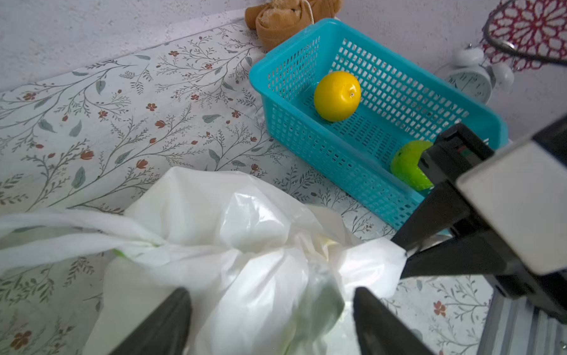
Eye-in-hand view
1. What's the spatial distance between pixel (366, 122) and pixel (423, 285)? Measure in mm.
285 millimetres
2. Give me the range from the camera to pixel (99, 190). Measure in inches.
10.8 inches
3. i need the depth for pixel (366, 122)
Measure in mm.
441 millimetres
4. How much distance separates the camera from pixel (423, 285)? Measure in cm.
30.1 centimetres
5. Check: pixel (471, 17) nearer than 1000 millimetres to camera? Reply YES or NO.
YES
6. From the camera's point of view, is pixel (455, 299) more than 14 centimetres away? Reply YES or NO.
YES
